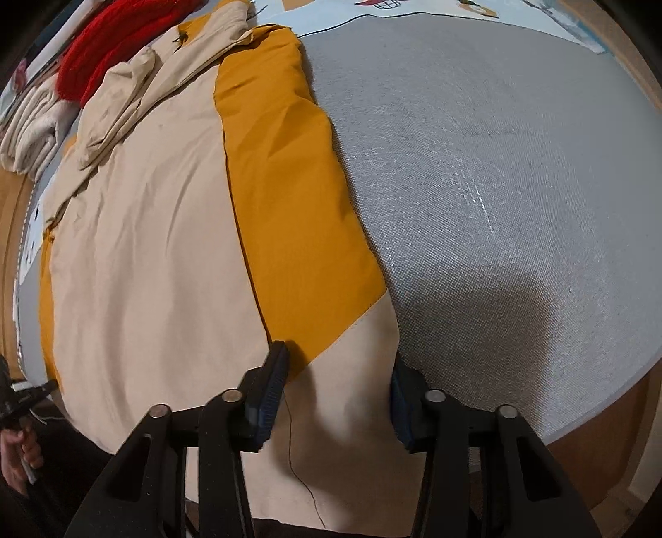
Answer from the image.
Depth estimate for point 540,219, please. approximately 10.5 centimeters
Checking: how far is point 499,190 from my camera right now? approximately 11.3 centimeters
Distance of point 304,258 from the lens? approximately 12.2 centimeters
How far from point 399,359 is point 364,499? approximately 7.8 centimeters
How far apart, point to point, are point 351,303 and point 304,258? approximately 3.2 centimeters
